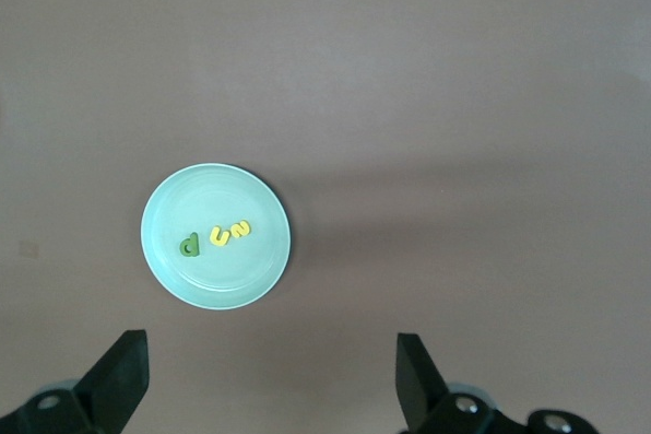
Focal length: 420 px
| depth of the mint-green plate at 222,276 | 58.2 cm |
